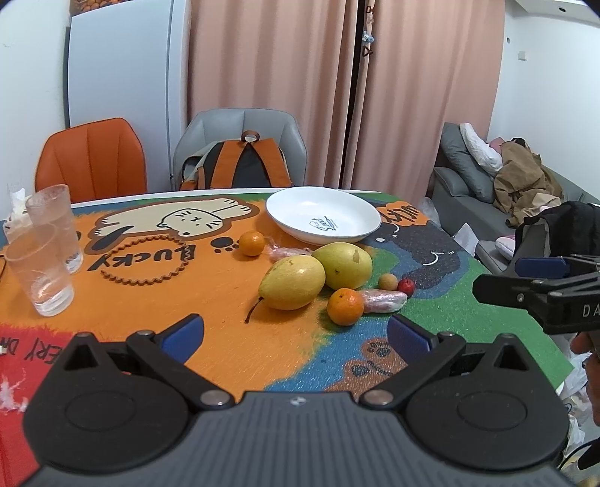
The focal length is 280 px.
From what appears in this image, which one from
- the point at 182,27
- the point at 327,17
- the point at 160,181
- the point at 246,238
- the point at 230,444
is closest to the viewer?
the point at 230,444

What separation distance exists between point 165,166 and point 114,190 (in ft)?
0.842

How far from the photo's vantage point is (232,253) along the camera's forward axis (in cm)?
42.3

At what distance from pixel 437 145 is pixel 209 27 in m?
1.871

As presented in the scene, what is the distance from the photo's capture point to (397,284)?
0.374 metres

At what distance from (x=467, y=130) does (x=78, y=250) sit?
255.6 cm

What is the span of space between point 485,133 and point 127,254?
2861mm

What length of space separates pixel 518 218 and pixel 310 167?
150.5 centimetres

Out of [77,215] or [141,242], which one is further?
[77,215]

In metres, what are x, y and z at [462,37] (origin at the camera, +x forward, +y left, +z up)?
(1.421, -1.306, 1.677)

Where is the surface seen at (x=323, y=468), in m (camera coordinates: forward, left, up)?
(0.039, -0.005, -0.040)

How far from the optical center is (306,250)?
1.362 ft

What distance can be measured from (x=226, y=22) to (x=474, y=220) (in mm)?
2026

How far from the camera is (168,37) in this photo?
80.2 cm

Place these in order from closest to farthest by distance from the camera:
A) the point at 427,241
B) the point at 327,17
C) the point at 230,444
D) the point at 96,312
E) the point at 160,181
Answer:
the point at 230,444, the point at 96,312, the point at 427,241, the point at 160,181, the point at 327,17

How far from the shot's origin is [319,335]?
1.001 feet

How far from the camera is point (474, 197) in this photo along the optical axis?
1.864 metres

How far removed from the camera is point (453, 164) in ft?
6.383

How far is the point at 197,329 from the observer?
12.6 centimetres

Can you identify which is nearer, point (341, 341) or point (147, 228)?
point (341, 341)

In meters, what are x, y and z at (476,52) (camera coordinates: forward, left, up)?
(1.529, -1.513, 1.665)

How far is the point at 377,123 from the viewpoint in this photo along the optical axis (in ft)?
5.552

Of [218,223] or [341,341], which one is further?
[218,223]
